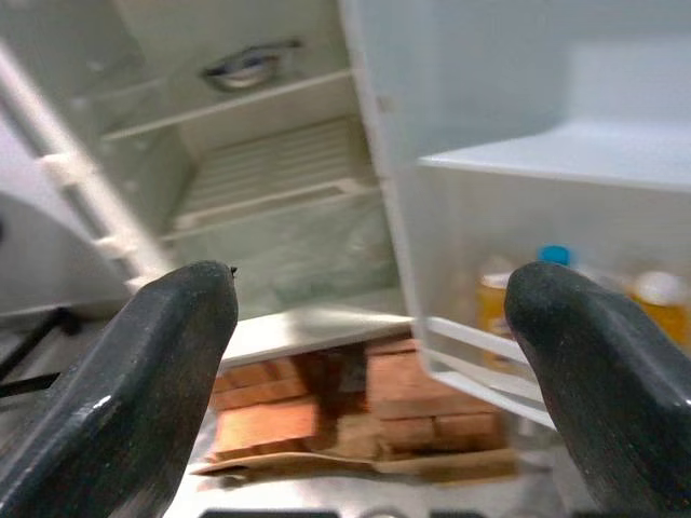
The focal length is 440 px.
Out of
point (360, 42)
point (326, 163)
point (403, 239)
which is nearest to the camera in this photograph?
point (360, 42)

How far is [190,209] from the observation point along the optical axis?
28.81 inches

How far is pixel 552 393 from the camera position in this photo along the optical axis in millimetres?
87

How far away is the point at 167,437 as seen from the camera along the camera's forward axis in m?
0.068

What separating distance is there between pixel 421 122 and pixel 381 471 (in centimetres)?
62.4

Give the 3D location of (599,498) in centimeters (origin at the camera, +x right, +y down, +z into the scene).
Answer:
(4.3, 4.1, 7.5)

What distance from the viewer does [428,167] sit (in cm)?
43.5

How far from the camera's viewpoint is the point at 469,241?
503 millimetres

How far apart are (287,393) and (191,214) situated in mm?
405

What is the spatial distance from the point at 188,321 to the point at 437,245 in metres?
0.448

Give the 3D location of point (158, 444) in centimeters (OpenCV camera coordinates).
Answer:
(-2.8, 2.7, 6.5)

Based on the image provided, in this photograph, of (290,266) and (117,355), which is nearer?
(117,355)

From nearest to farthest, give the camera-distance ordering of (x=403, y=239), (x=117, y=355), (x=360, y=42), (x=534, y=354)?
(x=117, y=355), (x=534, y=354), (x=360, y=42), (x=403, y=239)

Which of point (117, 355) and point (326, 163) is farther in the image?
point (326, 163)

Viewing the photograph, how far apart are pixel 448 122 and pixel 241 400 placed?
0.703m

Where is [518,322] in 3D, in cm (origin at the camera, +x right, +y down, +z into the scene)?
(3.7, 1.3, 9.4)

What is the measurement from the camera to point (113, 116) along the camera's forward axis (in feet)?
2.094

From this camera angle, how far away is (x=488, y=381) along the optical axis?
0.542 m

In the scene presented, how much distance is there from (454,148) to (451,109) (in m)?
0.043

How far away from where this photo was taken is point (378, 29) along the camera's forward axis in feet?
1.171

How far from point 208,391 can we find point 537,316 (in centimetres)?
6.7

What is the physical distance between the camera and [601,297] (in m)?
0.072

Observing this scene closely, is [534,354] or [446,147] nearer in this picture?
[534,354]
